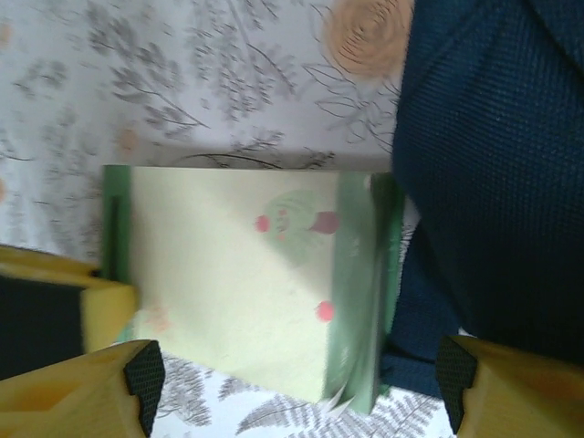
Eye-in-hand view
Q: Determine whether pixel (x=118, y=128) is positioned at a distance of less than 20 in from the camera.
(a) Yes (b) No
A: (a) Yes
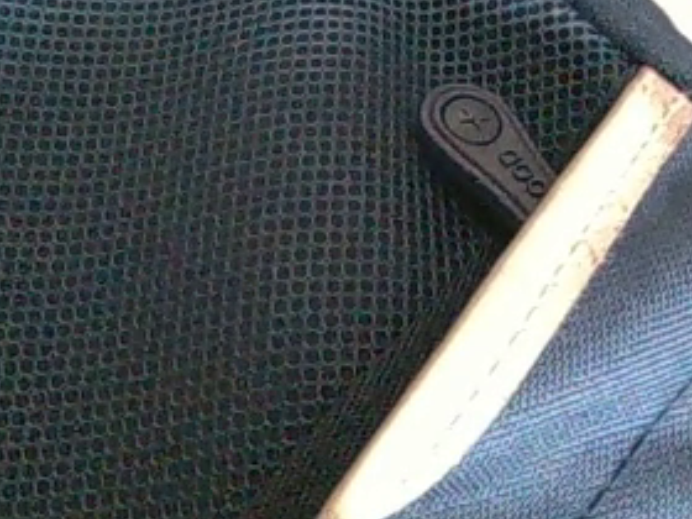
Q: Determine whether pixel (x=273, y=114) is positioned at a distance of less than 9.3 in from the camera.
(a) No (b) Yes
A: (b) Yes
